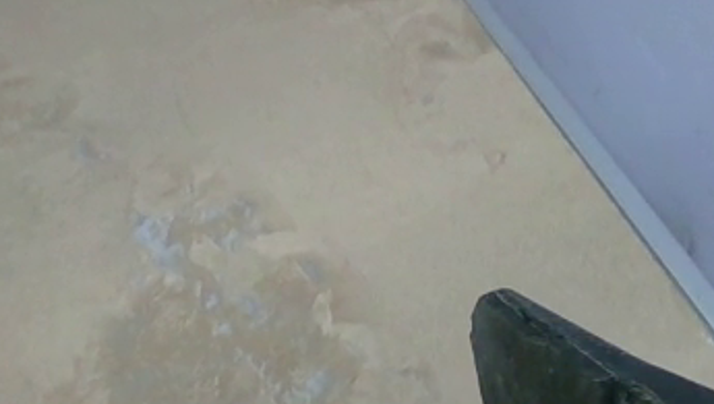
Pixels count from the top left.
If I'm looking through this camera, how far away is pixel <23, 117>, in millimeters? 313
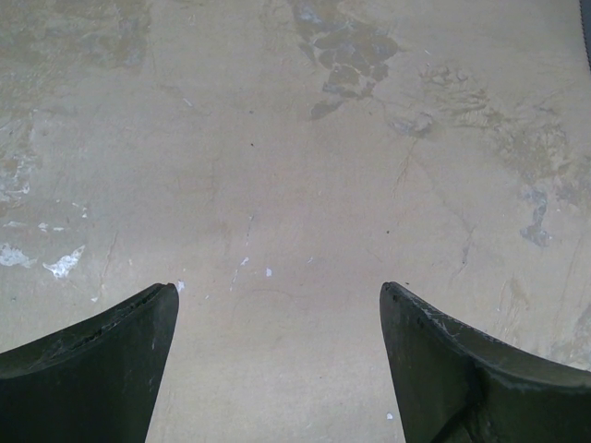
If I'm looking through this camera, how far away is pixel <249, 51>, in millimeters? 348
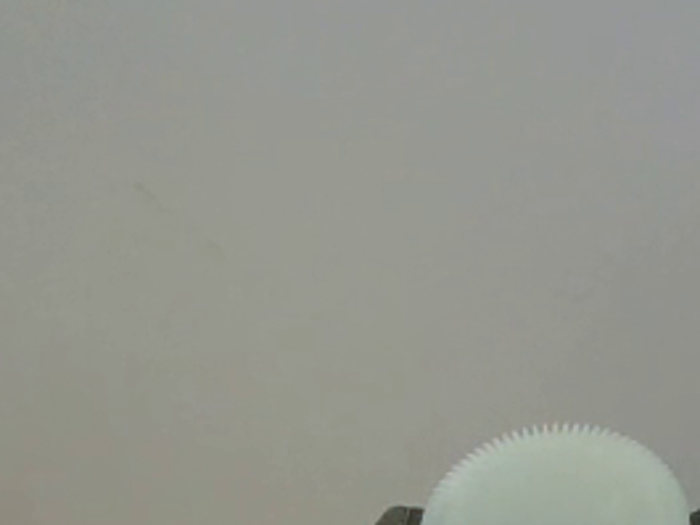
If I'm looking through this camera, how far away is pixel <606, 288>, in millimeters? 365
